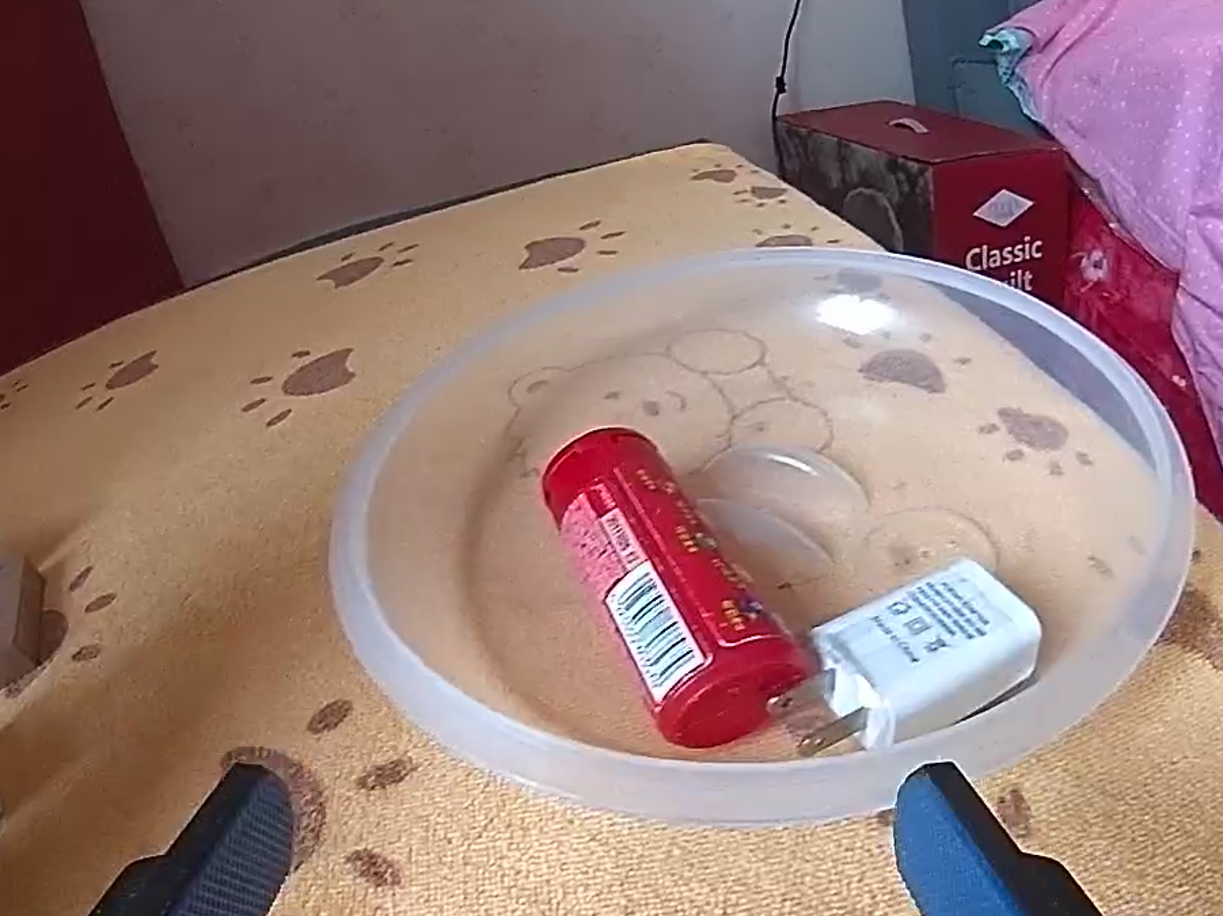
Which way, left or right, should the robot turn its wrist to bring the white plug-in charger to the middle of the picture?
right
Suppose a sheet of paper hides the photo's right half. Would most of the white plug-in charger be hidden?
yes
